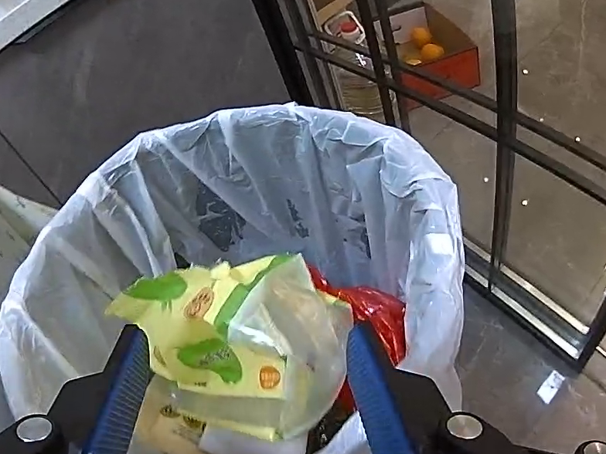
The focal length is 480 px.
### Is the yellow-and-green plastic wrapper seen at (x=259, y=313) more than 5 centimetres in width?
Yes

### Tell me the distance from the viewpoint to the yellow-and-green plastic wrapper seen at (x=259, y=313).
Approximately 21.5 centimetres

